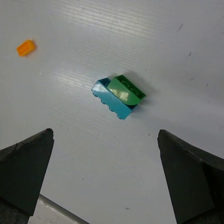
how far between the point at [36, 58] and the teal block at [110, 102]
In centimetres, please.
approximately 16.7 centimeters
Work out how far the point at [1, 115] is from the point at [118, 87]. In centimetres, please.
approximately 29.5 centimeters
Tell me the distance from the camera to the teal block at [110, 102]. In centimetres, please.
approximately 25.4 centimeters
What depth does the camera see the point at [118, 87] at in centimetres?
approximately 24.3 centimeters
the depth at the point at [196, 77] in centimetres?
approximately 23.2 centimeters
